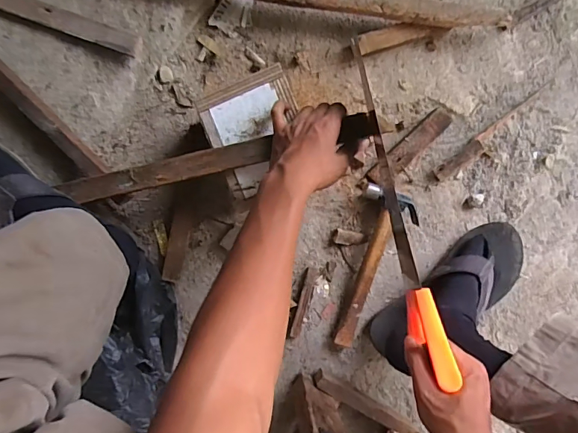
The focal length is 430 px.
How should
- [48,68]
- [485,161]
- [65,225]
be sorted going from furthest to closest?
[485,161]
[48,68]
[65,225]

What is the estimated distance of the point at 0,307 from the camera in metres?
0.269

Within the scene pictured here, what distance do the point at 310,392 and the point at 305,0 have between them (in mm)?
548

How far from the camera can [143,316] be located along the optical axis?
60.4cm

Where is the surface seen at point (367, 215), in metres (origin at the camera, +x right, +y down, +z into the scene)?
(0.121, -0.002, 0.664)

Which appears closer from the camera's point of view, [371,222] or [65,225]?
[65,225]

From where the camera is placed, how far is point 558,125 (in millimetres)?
660

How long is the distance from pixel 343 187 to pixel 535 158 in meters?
0.303

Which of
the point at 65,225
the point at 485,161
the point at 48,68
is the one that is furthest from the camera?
the point at 485,161

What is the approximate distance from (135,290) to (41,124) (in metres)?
0.253

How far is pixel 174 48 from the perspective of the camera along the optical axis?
0.624 m

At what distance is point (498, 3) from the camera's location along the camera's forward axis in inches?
25.53

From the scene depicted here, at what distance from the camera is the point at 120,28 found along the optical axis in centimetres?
59.8

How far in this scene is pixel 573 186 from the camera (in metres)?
0.676

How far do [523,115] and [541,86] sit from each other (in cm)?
5.0

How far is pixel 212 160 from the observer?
537 mm

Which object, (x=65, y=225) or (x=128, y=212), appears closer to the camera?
(x=65, y=225)

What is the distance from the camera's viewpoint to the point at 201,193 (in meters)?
0.651

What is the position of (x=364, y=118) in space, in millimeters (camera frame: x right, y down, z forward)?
(92, -119, 523)

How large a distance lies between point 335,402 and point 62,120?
56.0cm

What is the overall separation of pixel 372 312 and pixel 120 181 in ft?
1.351

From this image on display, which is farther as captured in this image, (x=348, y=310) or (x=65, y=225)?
(x=348, y=310)

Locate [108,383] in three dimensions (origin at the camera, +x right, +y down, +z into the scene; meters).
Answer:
(-0.220, 0.203, 0.525)
